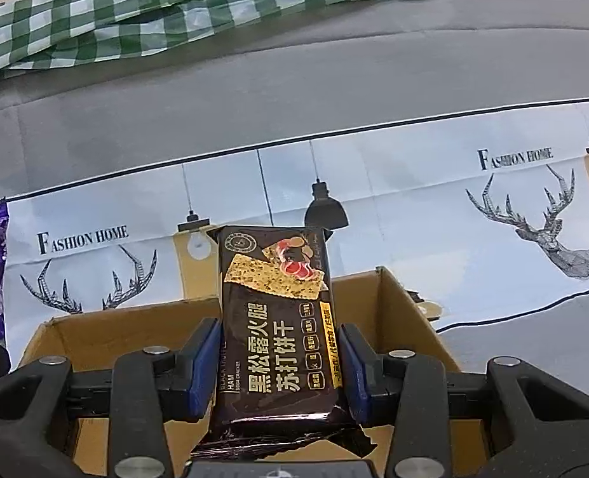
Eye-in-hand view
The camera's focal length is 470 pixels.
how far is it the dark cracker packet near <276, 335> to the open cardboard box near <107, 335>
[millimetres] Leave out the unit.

259

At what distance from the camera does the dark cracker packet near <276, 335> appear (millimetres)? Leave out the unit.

138

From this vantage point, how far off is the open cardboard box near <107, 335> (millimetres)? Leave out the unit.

349

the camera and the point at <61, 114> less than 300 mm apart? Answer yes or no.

no

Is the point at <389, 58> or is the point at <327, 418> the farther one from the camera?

point at <389, 58>

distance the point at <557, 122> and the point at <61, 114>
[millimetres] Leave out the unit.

717

